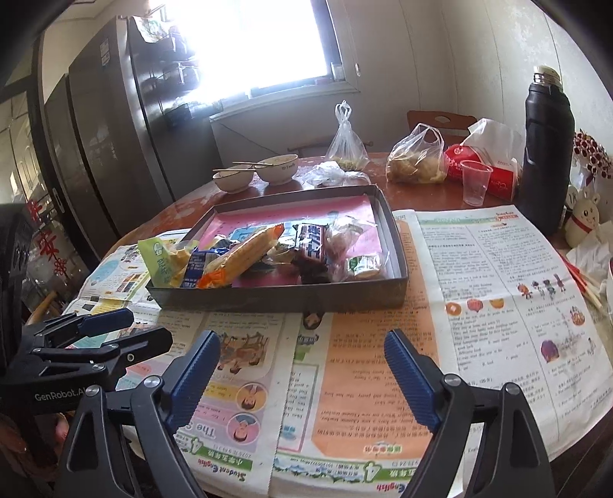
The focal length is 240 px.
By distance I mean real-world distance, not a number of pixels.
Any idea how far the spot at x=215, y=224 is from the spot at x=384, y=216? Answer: 29.0 cm
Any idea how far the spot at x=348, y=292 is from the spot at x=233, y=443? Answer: 16.1 cm
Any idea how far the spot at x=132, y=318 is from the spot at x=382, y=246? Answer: 28.8 cm
